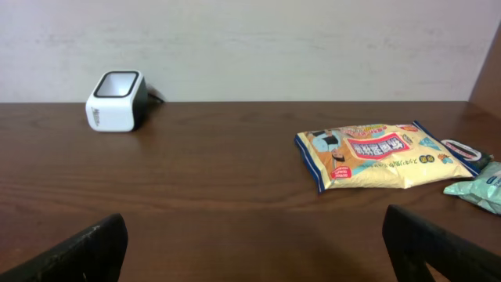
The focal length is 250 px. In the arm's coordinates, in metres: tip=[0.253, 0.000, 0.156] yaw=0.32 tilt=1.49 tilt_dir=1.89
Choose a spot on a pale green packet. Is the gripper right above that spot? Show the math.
Pale green packet: at (479, 191)
Going straight down, the gripper lands: below the picture
Offset right in the picture ≈ 0.290 m
Offset up in the picture ≈ 0.180 m
Picture right, in the arm's axes = (cos(yaw), sin(yaw)) = (cos(0.32), sin(0.32)) = (0.949, 0.315)
Picture up, in the arm's axes = (-sin(yaw), cos(yaw)) = (-0.315, 0.949)
Move = offset right * picture right + offset up * picture up = 0.290 * (0.949, 0.315) + 0.180 * (-0.315, 0.949) = (0.219, 0.262) m
Target = tip + move = (0.253, 0.000) + (0.219, 0.262) = (0.472, 0.262) m
Length of the move = sqrt(0.219^2 + 0.262^2) = 0.341 m
Lined up (within 0.02 m)? 0.341 >= 0.02, so no
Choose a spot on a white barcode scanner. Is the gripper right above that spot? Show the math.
White barcode scanner: at (117, 102)
Going straight down, the gripper lands: below the picture
Offset right in the picture ≈ -0.237 m
Offset up in the picture ≈ 0.364 m
Picture right, in the arm's axes = (cos(yaw), sin(yaw)) = (cos(0.32), sin(0.32)) = (0.949, 0.315)
Picture up, in the arm's axes = (-sin(yaw), cos(yaw)) = (-0.315, 0.949)
Move = offset right * picture right + offset up * picture up = -0.237 * (0.949, 0.315) + 0.364 * (-0.315, 0.949) = (-0.340, 0.271) m
Target = tip + move = (0.253, 0.000) + (-0.340, 0.271) = (-0.087, 0.271) m
Length of the move = sqrt((-0.340)^2 + 0.271^2) = 0.435 m
Lined up (within 0.02 m)? 0.435 >= 0.02, so no
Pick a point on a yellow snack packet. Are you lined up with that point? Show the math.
Yellow snack packet: at (385, 156)
Going straight down, the gripper lands: below the picture
Offset right in the picture ≈ 0.196 m
Offset up in the picture ≈ 0.241 m
Picture right, in the arm's axes = (cos(yaw), sin(yaw)) = (cos(0.32), sin(0.32)) = (0.949, 0.315)
Picture up, in the arm's axes = (-sin(yaw), cos(yaw)) = (-0.315, 0.949)
Move = offset right * picture right + offset up * picture up = 0.196 * (0.949, 0.315) + 0.241 * (-0.315, 0.949) = (0.110, 0.290) m
Target = tip + move = (0.253, 0.000) + (0.110, 0.290) = (0.363, 0.290) m
Length of the move = sqrt(0.110^2 + 0.290^2) = 0.310 m
Lined up (within 0.02 m)? 0.310 >= 0.02, so no
